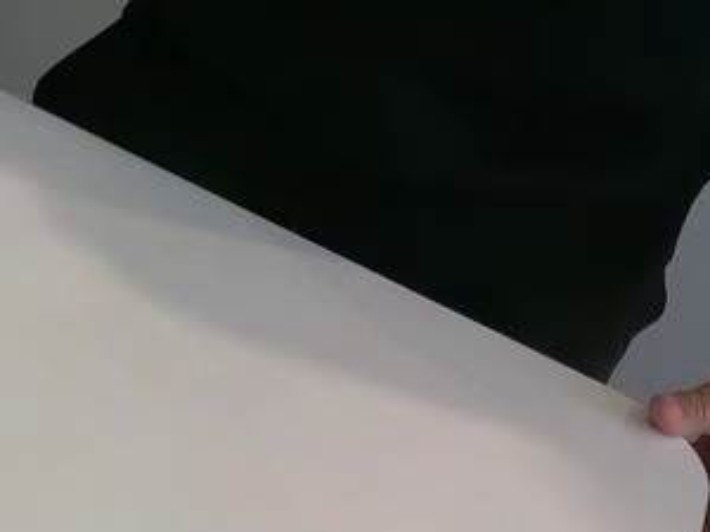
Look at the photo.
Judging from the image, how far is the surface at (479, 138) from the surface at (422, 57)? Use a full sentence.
The segment joining the surface at (479, 138) and the surface at (422, 57) has a length of 4.9 centimeters.
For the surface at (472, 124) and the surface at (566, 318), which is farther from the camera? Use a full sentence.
Comparing the surface at (472, 124) with the surface at (566, 318), the object at greater depth is the surface at (566, 318).
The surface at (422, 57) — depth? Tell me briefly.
The surface at (422, 57) is at a depth of 46.4 centimeters.
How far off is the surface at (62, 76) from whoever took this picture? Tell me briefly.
The surface at (62, 76) is at a depth of 61.8 centimeters.
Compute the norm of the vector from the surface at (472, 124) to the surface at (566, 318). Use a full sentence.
Going straight from the surface at (472, 124) to the surface at (566, 318) covers 14.3 centimeters.
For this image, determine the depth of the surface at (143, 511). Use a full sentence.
As far as I can tell, the surface at (143, 511) is 29.8 centimeters from the camera.
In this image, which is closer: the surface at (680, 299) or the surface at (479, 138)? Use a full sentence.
Of the surface at (680, 299) and the surface at (479, 138), the camera is closer to the surface at (479, 138).
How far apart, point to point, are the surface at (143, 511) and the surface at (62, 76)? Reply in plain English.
Straight-line distance, the surface at (143, 511) to the surface at (62, 76): 39.0 centimeters.
